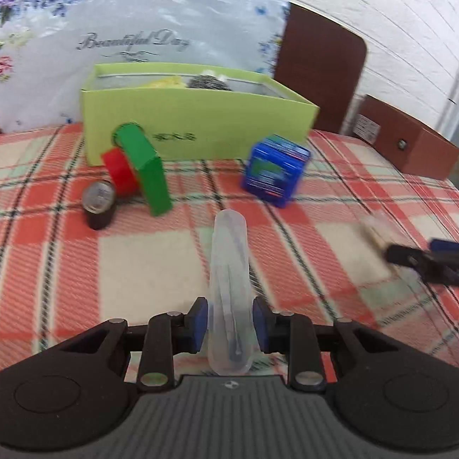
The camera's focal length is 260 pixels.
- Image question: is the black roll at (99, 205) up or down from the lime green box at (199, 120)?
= down
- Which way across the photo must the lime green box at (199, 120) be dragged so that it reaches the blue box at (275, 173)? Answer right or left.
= right
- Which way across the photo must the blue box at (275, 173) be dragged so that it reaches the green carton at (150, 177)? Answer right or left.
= left
